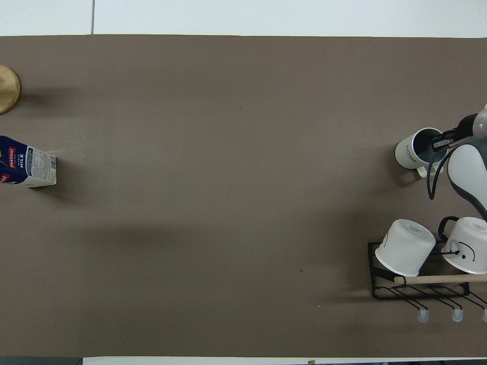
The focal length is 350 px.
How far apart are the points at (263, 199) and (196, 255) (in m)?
0.212
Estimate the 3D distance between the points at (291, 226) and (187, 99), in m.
0.412
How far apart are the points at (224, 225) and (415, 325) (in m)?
0.507
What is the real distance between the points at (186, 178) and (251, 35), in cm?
40.7
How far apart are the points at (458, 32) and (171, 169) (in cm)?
82.4
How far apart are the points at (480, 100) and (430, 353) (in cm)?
63.2
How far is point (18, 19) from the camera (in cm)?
91.4
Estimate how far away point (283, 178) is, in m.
0.854
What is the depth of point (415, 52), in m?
0.887
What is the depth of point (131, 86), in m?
0.883
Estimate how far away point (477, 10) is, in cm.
91.2
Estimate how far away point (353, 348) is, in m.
0.814
